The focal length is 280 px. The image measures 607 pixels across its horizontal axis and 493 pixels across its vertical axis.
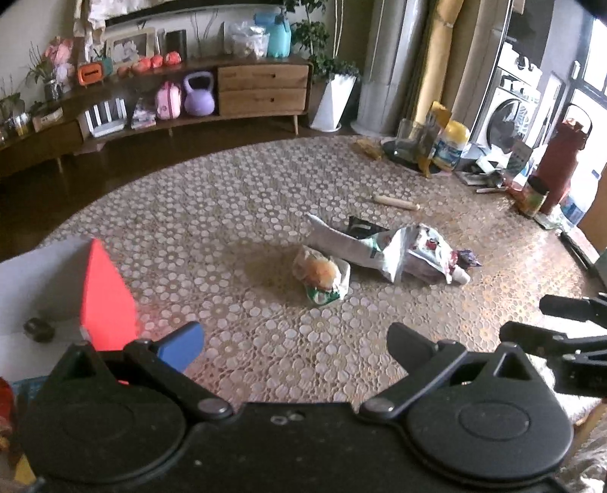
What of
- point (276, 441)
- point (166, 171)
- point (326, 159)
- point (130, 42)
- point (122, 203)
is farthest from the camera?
point (130, 42)

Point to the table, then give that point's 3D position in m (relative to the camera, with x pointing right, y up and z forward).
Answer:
(228, 212), at (-0.098, 0.065, 0.392)

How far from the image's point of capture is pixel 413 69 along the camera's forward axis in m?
1.295

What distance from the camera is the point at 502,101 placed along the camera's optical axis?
1275 millimetres

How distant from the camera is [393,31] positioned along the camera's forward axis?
114.3 cm

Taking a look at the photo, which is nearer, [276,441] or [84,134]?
[276,441]

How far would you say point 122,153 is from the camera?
4.537 feet

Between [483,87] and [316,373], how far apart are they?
1.734 m

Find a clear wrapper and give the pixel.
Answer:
[323, 274]

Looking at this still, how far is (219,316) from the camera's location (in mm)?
287

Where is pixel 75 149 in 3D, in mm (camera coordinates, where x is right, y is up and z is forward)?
(-1327, 654, 1204)

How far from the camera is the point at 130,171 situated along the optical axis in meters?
1.278

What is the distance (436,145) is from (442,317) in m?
0.353

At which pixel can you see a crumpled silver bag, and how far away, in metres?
[353, 247], 0.301 metres

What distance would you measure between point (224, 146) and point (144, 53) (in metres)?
0.832

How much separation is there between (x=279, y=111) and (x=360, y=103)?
56.9cm

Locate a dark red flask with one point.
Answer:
(562,159)

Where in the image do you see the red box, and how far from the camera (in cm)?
(108,300), 20.4 cm

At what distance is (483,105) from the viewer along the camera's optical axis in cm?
121.0

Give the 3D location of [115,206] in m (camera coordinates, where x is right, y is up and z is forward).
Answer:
(-0.295, 0.084, 0.385)

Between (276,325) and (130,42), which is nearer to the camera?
(276,325)

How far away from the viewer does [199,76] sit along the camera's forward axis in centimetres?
121.4
